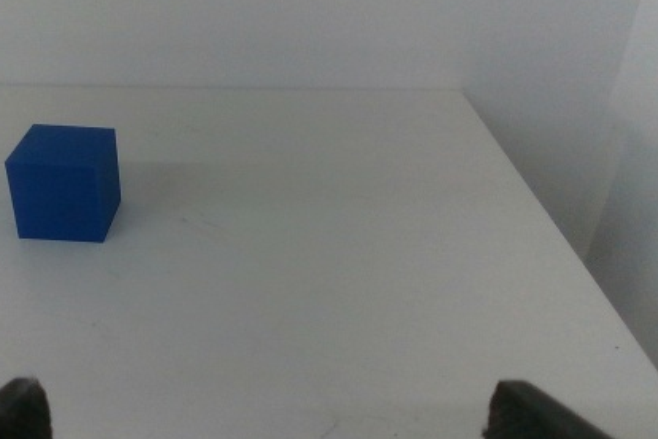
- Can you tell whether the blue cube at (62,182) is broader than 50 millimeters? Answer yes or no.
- Yes
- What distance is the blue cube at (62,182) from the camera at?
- 40.7 centimeters
